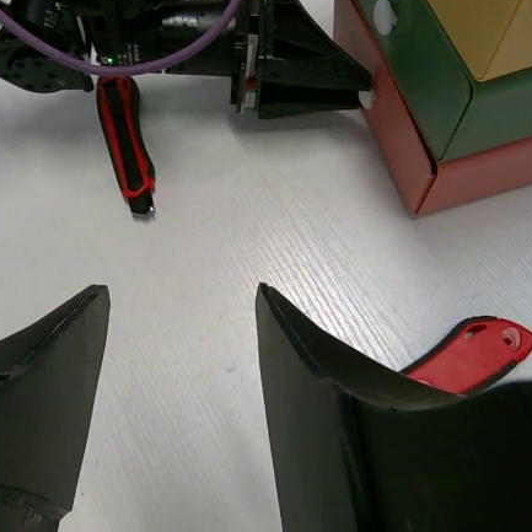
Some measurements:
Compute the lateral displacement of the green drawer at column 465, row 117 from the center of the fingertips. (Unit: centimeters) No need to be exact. 14 right
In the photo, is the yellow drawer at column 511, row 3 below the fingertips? no
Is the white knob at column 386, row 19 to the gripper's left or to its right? right
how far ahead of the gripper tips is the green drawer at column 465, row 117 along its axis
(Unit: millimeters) 126
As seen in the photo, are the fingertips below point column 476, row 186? yes
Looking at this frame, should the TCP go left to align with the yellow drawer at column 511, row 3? no
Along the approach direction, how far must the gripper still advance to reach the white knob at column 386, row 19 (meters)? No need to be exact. 0.21
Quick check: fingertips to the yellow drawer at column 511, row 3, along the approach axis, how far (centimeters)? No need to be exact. 11
